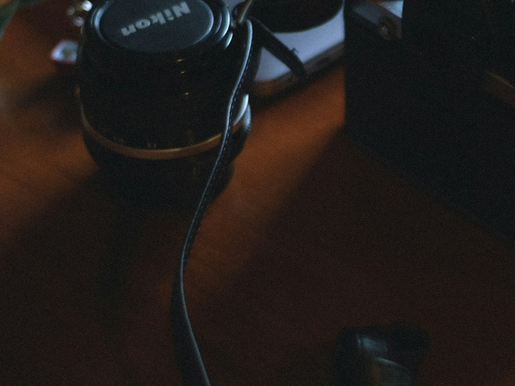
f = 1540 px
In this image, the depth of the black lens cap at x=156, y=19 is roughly 58.7 centimetres.
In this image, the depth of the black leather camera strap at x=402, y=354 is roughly 58.0 centimetres.
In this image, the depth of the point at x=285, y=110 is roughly 69.6 centimetres.
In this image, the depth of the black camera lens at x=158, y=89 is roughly 57.7 centimetres.
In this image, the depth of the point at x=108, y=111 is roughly 58.4 centimetres.
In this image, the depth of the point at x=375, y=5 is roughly 60.8 centimetres.
